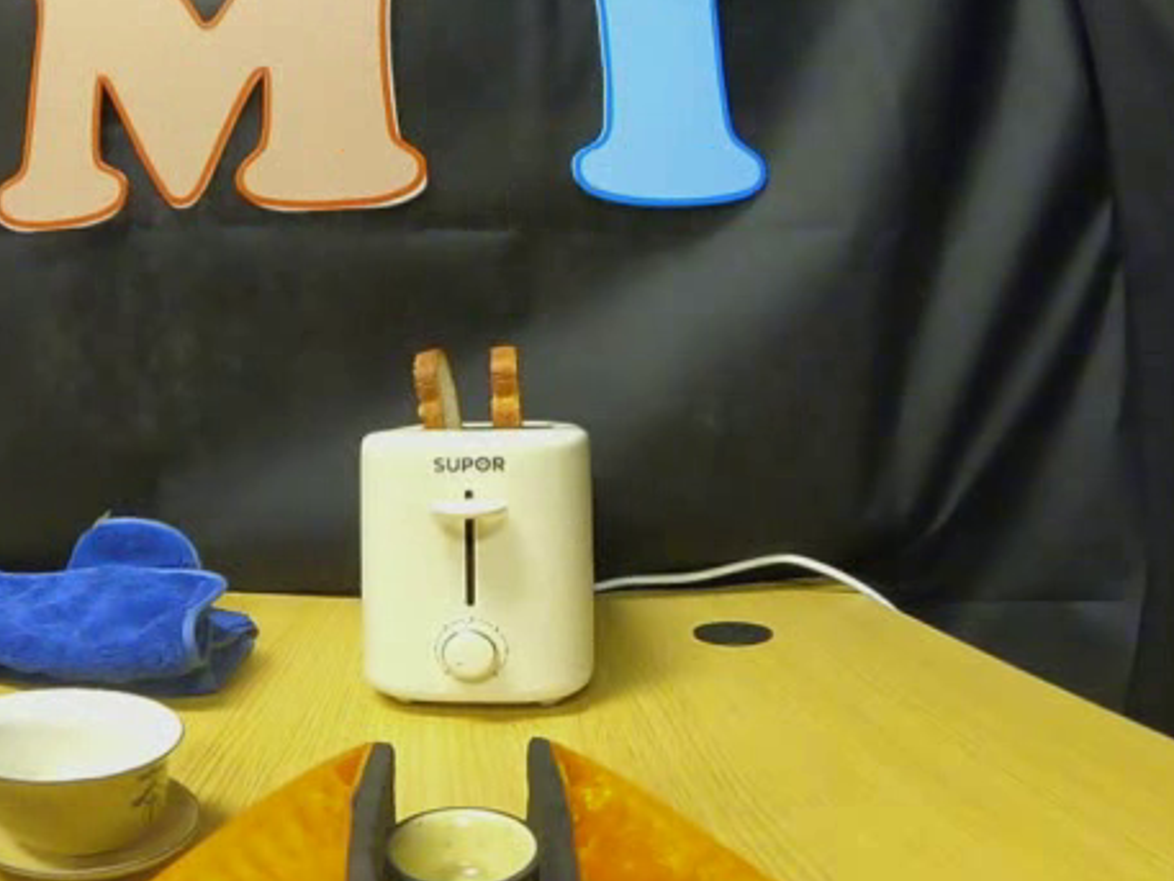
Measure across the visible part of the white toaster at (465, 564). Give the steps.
Actual size: about 12.8 cm
Endpoints: (362, 568), (591, 560)
Apparent size = sqrt((591 - 362)^2 + (568 - 560)^2) = 229 px
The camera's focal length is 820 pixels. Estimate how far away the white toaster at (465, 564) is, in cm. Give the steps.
Distance = focal length * actual size / apparent size = 820 * 12.8 / 229 = 45.8 cm
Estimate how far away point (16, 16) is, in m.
0.650
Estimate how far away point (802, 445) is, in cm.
66.1
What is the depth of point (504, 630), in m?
0.428
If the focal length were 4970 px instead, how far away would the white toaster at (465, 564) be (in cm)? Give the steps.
Distance = focal length * actual size / apparent size = 4970 * 12.8 / 229 = 277.8 cm
